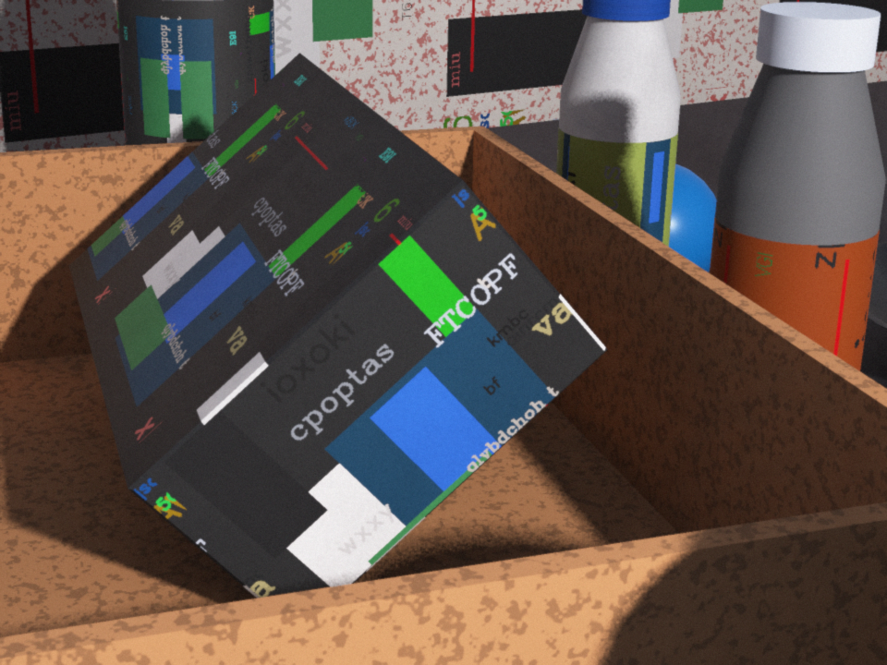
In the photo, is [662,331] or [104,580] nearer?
[104,580]

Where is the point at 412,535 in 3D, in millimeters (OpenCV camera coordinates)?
(-8, 55, 383)

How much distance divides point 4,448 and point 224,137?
0.12 meters

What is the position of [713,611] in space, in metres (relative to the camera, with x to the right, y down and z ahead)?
(0.046, 0.047, 0.240)

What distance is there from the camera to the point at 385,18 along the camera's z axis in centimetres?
81.7

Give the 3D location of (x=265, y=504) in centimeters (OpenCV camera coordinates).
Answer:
(-4.0, 3.9, 32.2)

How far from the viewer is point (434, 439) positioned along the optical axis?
33.0 centimetres

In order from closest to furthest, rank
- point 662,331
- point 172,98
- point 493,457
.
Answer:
point 662,331, point 493,457, point 172,98

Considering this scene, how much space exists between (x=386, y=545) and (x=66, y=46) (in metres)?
0.47

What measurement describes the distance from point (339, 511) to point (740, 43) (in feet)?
2.34

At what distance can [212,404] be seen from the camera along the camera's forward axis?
1.025 ft

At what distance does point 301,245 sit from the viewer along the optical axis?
1.122ft

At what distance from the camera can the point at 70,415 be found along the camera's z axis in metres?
0.45

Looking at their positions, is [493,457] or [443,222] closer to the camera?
[443,222]

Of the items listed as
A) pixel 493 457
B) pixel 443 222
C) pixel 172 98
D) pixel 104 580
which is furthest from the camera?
pixel 172 98

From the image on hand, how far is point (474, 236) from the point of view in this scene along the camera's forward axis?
31.5 centimetres

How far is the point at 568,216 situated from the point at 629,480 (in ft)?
0.28

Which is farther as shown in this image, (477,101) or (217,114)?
(477,101)

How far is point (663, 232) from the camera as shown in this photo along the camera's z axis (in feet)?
1.66

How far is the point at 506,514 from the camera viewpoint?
39.4 cm

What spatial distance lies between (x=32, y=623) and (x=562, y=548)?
136 millimetres

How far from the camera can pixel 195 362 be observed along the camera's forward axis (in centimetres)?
33.4
